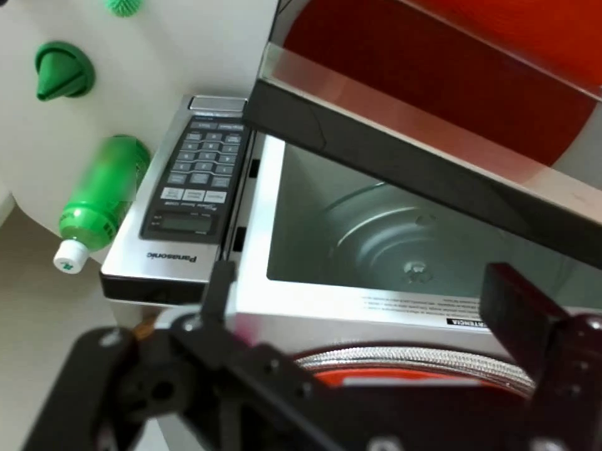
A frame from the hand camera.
Q: How far from the camera would you say pixel (491, 354) is? Use mm. Write numbers in words.
A: three hundred seventy-two millimetres
Q: How far from the camera would you say pixel (463, 271) is? Use mm. Write numbers in words.
A: six hundred sixty-five millimetres
Q: How far from the camera would you say pixel (279, 188) is? Use mm. Write numbers in words.
A: four hundred sixty-four millimetres
Q: How far from the camera would you say pixel (372, 255) is? Use mm. Write numbers in words.
A: six hundred sixty-one millimetres
Q: How far from the camera would you say pixel (202, 216) is? Use mm. Write numbers in words.
A: three hundred eighty-seven millimetres
Q: How far from the camera would you say pixel (115, 198) is? Use mm. Write numbers in words.
A: five hundred forty millimetres
